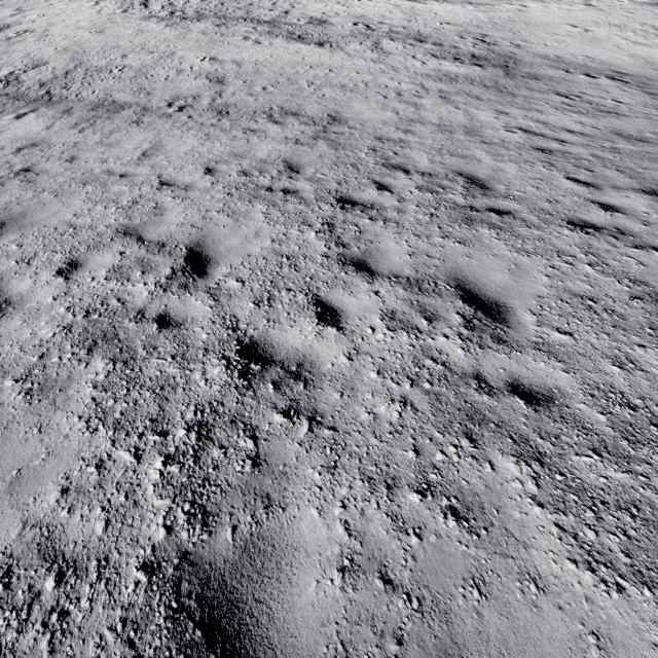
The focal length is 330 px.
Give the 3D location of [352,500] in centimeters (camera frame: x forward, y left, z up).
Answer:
(250, -18, -130)

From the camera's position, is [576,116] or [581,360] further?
[576,116]

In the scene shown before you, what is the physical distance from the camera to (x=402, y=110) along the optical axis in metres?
11.2

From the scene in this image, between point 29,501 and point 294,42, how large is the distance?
24.3 m

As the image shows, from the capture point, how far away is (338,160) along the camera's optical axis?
8.04m

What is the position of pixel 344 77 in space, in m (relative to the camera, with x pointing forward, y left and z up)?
(14.43, -0.70, 11.03)

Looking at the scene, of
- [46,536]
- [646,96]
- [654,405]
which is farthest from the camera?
[646,96]

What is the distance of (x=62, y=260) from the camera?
5176mm

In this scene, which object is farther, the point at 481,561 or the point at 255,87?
the point at 255,87

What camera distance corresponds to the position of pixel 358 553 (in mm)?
2244

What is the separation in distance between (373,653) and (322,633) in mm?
307

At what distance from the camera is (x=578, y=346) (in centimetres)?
361

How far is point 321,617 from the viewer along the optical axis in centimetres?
200

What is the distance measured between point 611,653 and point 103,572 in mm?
3126

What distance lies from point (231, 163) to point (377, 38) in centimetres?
1809

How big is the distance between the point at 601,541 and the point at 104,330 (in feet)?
16.8

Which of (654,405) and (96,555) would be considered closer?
(96,555)

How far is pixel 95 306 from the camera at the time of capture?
434cm

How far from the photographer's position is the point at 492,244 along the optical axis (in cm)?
520

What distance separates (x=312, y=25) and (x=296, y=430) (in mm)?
29080

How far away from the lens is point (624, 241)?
17.0 feet

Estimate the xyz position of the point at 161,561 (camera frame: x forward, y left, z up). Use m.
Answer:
(2.23, 1.13, -1.58)

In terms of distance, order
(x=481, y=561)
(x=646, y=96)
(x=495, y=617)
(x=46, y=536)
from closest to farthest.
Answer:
(x=495, y=617) < (x=481, y=561) < (x=46, y=536) < (x=646, y=96)
